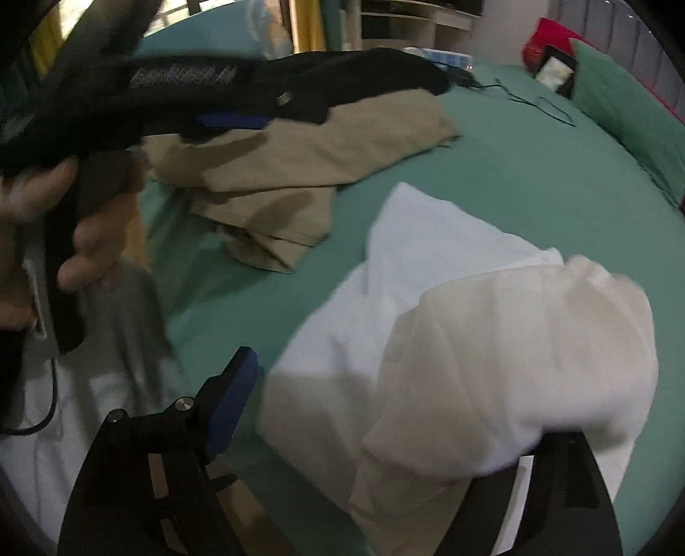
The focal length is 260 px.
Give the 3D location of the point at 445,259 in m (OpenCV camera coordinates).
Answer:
(0.077, -0.018, 0.184)

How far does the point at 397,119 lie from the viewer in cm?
24.8

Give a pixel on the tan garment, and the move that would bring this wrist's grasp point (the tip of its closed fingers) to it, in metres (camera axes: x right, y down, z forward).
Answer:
[300,163], offset (-0.036, -0.140, 0.078)

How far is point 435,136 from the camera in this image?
27.6 cm

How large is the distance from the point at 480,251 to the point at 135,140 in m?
0.240

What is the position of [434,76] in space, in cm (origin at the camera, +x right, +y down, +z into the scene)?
(12.6, -28.0, 25.8)

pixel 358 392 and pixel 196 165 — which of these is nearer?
pixel 358 392

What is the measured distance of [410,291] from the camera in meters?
0.168

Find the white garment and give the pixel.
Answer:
(471, 342)

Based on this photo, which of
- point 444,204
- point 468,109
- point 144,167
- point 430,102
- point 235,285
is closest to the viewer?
point 144,167

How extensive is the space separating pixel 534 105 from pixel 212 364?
84.5 cm

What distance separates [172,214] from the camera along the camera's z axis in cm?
23.5

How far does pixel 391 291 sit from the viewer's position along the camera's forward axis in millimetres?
168

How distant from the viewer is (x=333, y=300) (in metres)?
0.176

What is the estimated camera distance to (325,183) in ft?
0.712

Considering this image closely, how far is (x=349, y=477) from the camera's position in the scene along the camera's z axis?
0.400 feet

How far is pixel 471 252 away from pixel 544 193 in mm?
185

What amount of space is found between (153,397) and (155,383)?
0.011m

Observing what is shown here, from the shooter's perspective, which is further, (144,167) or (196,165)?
(196,165)
